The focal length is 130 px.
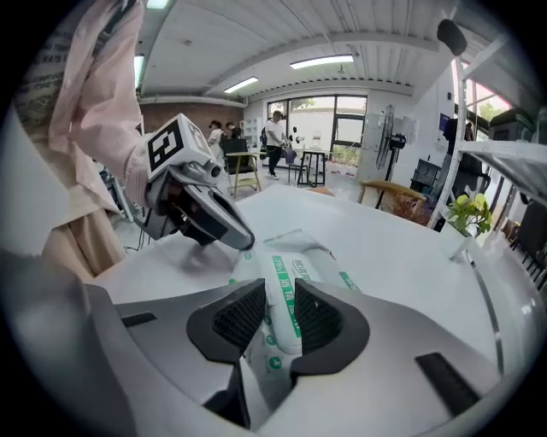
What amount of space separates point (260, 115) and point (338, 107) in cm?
276.4

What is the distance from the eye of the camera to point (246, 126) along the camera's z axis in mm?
4257

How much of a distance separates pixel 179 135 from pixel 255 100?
5698mm

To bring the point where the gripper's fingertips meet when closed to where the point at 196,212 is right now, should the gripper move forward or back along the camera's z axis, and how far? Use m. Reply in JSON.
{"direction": "forward", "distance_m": 0.022}

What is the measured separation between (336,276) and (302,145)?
15.637 feet

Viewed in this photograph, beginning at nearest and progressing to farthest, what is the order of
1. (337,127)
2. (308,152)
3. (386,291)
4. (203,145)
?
(386,291) < (203,145) < (308,152) < (337,127)

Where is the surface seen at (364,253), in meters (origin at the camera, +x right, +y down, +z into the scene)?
(0.144, 0.060, 0.194)

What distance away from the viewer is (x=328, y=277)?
120 mm

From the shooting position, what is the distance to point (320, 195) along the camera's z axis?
40.8 centimetres

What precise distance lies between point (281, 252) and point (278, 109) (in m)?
5.444

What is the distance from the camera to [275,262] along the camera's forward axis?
0.467 ft

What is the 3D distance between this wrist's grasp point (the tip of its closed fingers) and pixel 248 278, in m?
0.039

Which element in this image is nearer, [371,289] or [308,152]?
[371,289]

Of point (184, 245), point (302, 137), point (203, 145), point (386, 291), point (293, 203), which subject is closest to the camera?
point (386, 291)

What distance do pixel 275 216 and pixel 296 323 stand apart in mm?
229

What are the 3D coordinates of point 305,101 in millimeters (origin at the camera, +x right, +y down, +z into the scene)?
(804, -3806, 3280)

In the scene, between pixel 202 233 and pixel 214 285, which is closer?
pixel 214 285

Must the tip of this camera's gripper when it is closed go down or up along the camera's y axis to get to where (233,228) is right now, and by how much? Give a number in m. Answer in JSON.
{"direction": "up", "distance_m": 0.041}

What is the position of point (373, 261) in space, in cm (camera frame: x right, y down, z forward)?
(15.2, 7.1, 17.7)

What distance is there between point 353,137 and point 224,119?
431.7 cm

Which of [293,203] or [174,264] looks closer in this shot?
[174,264]

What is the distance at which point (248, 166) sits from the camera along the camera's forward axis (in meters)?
2.086

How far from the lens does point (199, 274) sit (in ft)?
0.512

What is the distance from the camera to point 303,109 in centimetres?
345.5

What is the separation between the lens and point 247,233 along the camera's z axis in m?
0.157

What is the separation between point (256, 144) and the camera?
443.9cm

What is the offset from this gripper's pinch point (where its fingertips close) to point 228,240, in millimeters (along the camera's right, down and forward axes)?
(-55, -26, 39)
